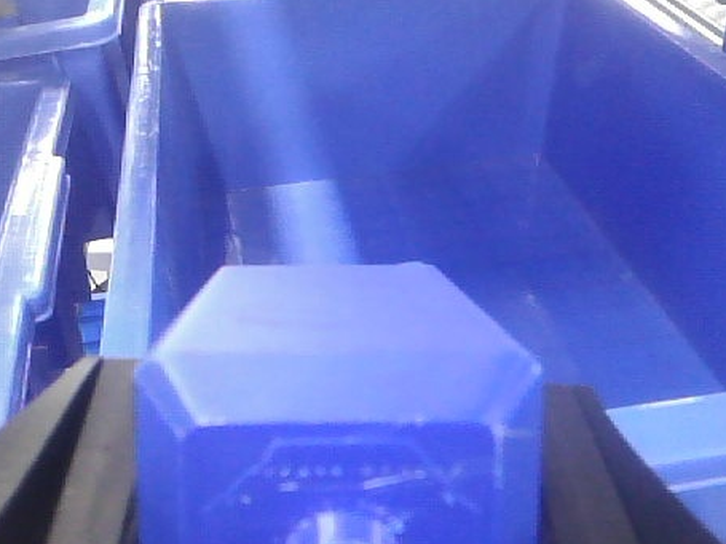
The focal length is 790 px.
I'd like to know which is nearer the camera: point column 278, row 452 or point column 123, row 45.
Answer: Point column 278, row 452
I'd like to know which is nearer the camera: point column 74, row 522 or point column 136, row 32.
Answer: Point column 74, row 522
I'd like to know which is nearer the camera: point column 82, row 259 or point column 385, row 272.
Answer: Point column 385, row 272
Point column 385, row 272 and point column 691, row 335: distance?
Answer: ~45.7 cm
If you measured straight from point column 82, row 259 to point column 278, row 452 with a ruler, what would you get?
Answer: ~39.7 cm
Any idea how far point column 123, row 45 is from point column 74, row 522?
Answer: ~49.9 cm
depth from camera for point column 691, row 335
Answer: ~52.3 cm
